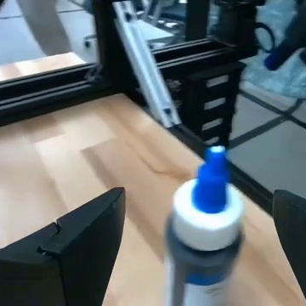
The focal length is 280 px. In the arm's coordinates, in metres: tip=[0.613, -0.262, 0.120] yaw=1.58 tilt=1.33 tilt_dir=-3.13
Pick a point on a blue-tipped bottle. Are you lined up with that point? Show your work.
Blue-tipped bottle: at (202, 225)
Spot straight below the gripper: (205, 203)
Offset right in the image ≈ -0.002 m
Offset up in the image ≈ -0.011 m
Image right, in the arm's axes = (cos(yaw), sin(yaw)) = (cos(1.58), sin(1.58)) = (-0.009, 1.000)
Image up, in the arm's axes = (-sin(yaw), cos(yaw)) = (-1.000, -0.009)
Move = offset right · image right + offset up · image up = -0.002 · (-0.009, 1.000) + (-0.011) · (-1.000, -0.009) = (0.011, -0.002) m
Goal = tip + move = (0.613, -0.262) + (0.011, -0.002) = (0.624, -0.264) m
Length of the move = √(0.011² + (-0.002)²) = 0.011 m
Lined up (within 0.02 m)? 0.011 < 0.02, so yes
